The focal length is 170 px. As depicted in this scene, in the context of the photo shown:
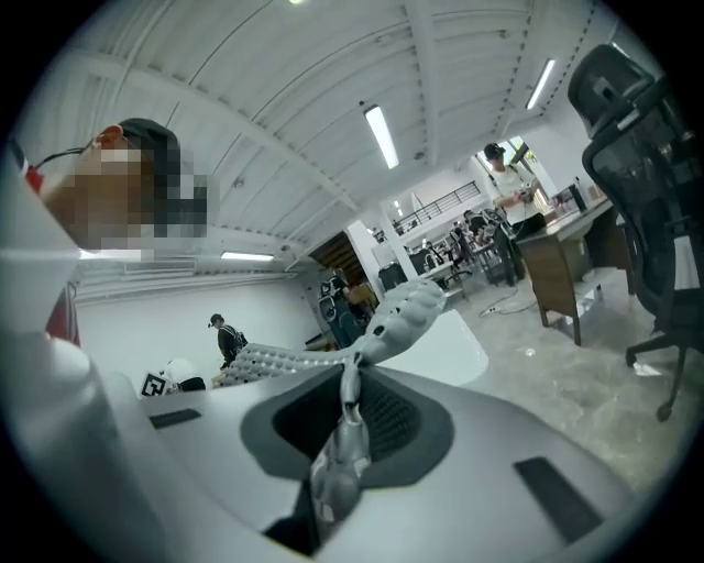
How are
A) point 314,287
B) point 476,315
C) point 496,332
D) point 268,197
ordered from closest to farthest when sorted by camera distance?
point 496,332, point 476,315, point 268,197, point 314,287

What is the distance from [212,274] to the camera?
3.191 meters

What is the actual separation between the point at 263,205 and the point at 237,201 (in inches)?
20.41

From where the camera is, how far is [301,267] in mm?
5007

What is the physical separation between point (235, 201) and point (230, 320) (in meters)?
2.649

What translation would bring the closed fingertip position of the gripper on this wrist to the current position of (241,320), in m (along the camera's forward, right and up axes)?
(3.443, -2.728, -0.866)

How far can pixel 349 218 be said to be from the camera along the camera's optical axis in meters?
3.813

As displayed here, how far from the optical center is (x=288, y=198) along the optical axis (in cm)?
287.2

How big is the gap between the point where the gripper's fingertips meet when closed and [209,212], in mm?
3211

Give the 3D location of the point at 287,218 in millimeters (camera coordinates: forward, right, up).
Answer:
(3465, -1491, 1462)

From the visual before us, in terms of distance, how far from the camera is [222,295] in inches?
133.67

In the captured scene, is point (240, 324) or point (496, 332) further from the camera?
point (240, 324)

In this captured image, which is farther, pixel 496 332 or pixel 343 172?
pixel 343 172

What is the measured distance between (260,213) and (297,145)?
150.7 cm

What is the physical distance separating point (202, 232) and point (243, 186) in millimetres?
1128

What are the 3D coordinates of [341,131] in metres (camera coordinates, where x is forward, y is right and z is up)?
(1.949, -0.180, 2.247)

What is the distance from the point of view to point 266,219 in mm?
3099

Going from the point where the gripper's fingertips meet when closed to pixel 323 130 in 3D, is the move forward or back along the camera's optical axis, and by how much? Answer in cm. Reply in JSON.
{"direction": "forward", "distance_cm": 170.4}

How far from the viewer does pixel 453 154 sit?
272.6 centimetres

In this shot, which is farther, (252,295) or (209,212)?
(252,295)

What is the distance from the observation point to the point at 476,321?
1.376m

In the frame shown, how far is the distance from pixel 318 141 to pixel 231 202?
165.7 cm

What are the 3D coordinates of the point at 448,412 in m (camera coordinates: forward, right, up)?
(0.064, 0.048, -0.066)

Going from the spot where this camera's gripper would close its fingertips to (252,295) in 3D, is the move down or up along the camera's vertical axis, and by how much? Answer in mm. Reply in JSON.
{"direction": "down", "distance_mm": 282}

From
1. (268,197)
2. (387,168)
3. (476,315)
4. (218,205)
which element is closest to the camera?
(476,315)

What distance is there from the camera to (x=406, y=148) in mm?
2768

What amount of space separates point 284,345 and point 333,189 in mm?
4080
